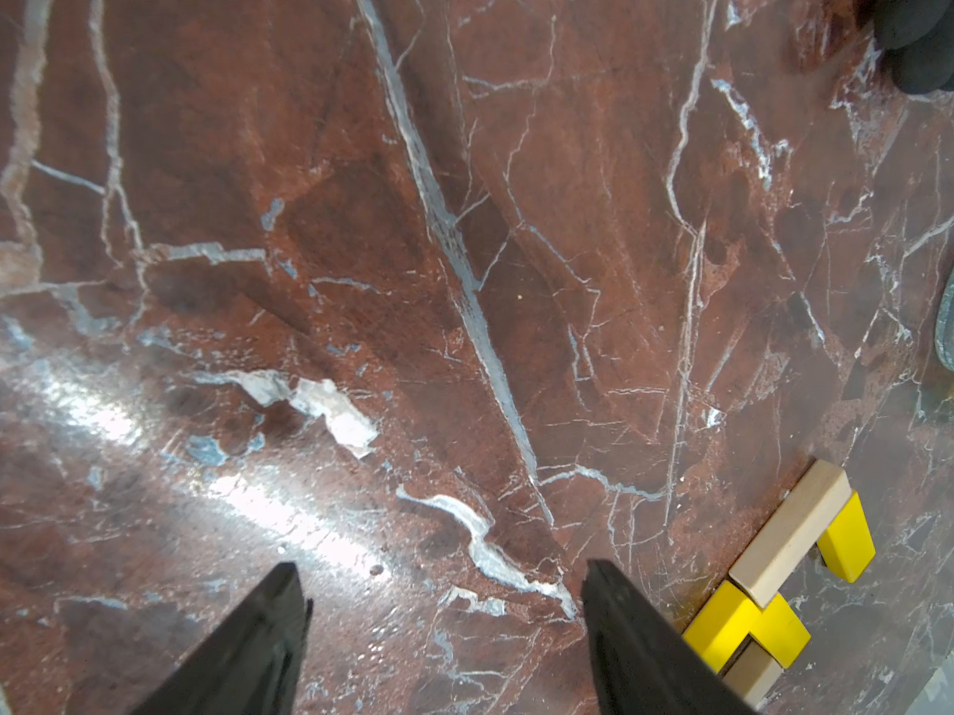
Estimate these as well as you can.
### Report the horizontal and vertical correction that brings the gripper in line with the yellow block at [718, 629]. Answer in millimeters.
163 mm right and 156 mm down, then it's aligned.

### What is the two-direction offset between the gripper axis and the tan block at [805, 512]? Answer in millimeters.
Aligning the claw with the tan block at [805, 512] in gripper coordinates takes 218 mm right and 100 mm down.

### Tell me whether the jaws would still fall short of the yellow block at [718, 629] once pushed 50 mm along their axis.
yes

